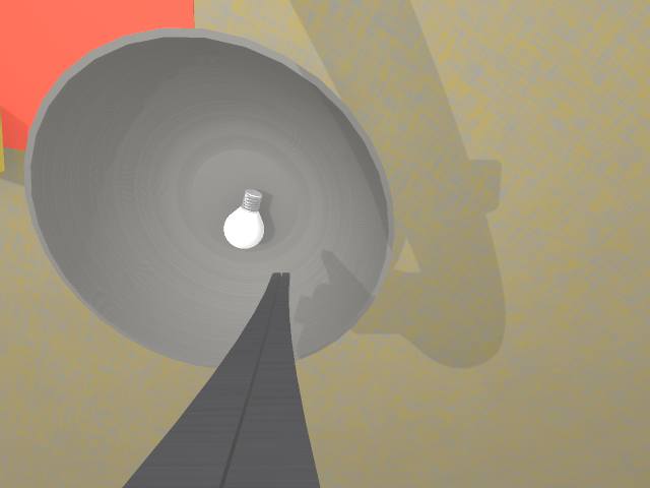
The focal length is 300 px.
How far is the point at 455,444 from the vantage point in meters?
0.347

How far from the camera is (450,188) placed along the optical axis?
8.55 inches

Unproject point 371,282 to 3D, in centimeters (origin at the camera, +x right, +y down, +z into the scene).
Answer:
(2.7, 2.2, 17.9)

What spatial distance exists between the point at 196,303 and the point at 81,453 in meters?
0.311

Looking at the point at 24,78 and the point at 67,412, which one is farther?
the point at 67,412

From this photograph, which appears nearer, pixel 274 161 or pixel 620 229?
pixel 274 161

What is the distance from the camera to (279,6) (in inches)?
6.77

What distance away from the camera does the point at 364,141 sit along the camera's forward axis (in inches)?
5.47

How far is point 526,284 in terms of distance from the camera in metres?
0.252

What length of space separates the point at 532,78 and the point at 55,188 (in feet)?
0.923

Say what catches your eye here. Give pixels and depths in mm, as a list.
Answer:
- bowl (175, 177): 207 mm
- bulb (246, 222): 199 mm

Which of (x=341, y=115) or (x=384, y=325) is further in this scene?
(x=384, y=325)

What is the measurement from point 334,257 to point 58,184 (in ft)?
0.533

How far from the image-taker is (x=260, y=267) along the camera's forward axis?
23.7 centimetres

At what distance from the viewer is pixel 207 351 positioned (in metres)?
0.207

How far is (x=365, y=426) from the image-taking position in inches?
13.12

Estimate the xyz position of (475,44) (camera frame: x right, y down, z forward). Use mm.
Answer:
(89, -118, 179)

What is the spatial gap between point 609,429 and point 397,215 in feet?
1.181
